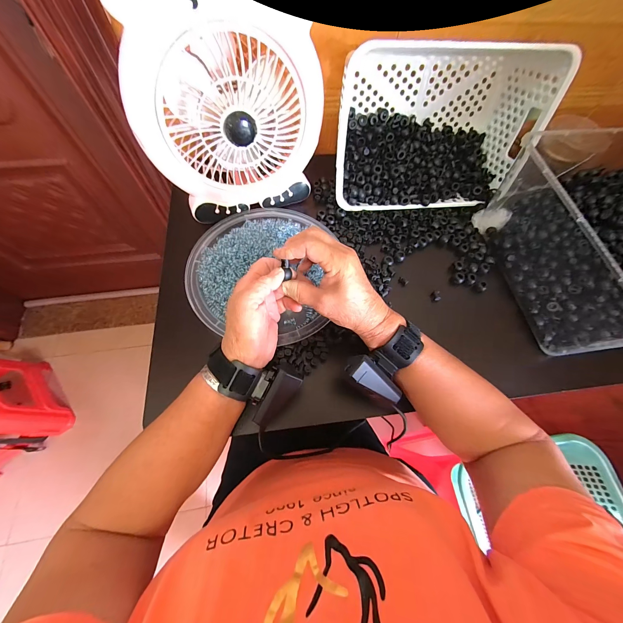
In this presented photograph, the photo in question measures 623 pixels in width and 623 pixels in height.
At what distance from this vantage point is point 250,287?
0.274 metres

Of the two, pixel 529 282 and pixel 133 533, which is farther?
pixel 529 282

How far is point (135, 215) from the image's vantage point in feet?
2.801

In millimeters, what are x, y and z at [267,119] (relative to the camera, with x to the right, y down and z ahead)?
(-59, -254, 353)

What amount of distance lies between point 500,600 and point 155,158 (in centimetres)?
52.5

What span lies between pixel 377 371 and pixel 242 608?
211 mm

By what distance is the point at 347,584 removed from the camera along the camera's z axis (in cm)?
16.4

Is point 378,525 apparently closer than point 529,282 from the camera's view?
Yes

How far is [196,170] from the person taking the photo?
0.384 metres

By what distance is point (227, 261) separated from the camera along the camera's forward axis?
395 mm

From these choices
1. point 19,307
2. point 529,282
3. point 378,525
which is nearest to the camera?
point 378,525

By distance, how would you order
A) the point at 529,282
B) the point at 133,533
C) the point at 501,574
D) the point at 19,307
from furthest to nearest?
the point at 19,307 > the point at 529,282 > the point at 133,533 > the point at 501,574

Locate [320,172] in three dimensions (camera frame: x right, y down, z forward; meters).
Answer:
(0.017, -0.266, 0.508)

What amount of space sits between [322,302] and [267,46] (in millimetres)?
297

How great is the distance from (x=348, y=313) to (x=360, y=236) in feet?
0.700

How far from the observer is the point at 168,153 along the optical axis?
1.159 feet

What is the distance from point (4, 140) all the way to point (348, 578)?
1016mm

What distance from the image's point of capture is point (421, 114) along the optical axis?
46.5cm

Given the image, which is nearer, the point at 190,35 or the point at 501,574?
the point at 501,574

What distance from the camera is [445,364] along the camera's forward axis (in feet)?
0.973

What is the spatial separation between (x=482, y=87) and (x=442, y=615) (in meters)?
0.662

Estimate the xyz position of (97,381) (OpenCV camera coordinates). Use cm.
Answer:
(-88.0, 28.6, 109.7)

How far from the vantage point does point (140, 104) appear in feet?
0.997
